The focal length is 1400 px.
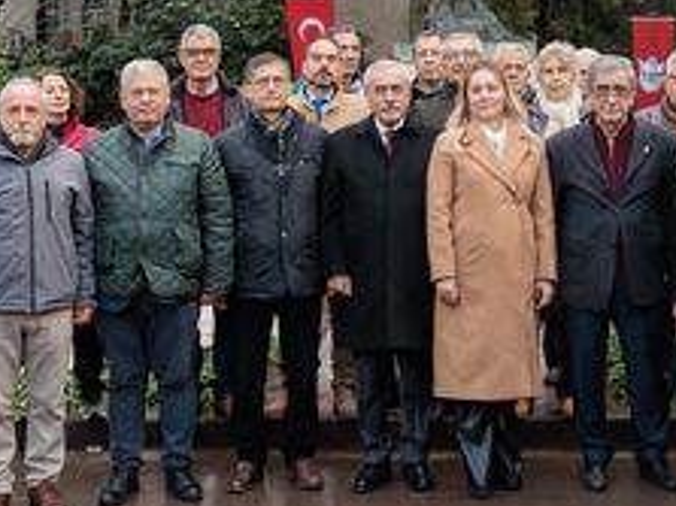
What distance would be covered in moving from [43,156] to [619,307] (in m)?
2.56

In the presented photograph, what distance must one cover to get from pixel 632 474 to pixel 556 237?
1231mm

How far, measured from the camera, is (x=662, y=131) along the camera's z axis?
6032mm

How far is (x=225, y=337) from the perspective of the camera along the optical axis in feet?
21.9

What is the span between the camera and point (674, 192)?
6.03 metres

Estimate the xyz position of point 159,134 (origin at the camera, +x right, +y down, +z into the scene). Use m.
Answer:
(-0.77, -0.52, 6.15)

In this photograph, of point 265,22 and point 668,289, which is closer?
point 668,289

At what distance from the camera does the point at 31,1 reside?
28.3 meters

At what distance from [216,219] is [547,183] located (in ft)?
4.77

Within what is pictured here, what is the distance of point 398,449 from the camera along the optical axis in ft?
23.1

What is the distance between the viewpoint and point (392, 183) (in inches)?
244

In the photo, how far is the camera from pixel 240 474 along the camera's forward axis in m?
6.48

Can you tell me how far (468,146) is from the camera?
6004mm

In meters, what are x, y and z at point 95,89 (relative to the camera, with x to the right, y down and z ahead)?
(-2.68, -1.83, 15.78)

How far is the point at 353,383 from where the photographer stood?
7561 mm

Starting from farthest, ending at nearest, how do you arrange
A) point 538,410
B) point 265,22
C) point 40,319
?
point 265,22 → point 538,410 → point 40,319

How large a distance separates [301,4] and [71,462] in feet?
16.6

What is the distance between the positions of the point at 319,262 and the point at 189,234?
0.58 m

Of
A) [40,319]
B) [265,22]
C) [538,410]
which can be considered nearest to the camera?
[40,319]

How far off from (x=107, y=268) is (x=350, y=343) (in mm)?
1109

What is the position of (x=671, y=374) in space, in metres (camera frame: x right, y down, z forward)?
(1.71, 0.62, 7.10)

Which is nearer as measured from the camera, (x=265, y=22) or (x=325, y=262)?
(x=325, y=262)

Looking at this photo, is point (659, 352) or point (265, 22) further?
point (265, 22)
